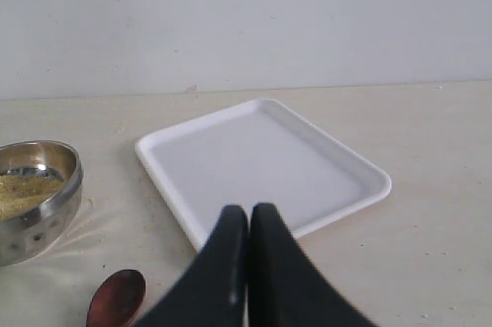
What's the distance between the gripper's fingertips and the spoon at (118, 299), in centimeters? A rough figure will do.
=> 30
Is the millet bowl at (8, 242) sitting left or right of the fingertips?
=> left
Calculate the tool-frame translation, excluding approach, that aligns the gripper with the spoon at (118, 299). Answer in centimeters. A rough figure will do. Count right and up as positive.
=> -10, -20
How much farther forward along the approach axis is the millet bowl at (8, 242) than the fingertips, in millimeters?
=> 238
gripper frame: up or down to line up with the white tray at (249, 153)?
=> down
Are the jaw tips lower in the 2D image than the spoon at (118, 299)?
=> no
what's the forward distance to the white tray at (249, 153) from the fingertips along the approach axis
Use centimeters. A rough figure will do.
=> 40
